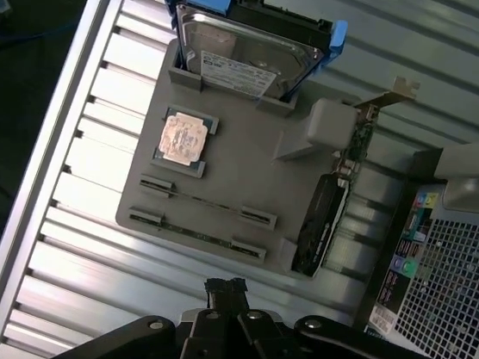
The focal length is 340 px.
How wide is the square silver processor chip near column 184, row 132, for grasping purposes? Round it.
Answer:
4 centimetres
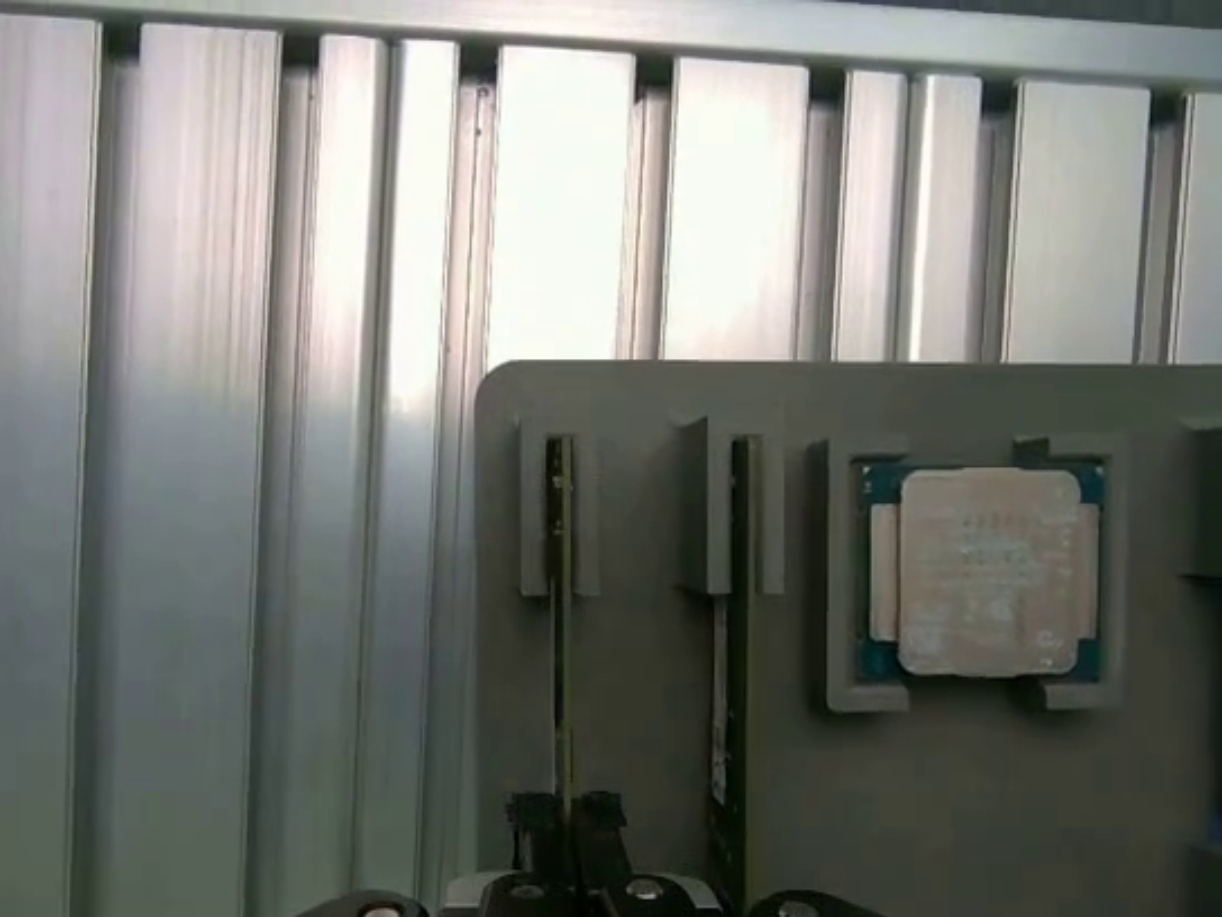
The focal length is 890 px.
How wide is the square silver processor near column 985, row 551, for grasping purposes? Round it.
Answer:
5 centimetres
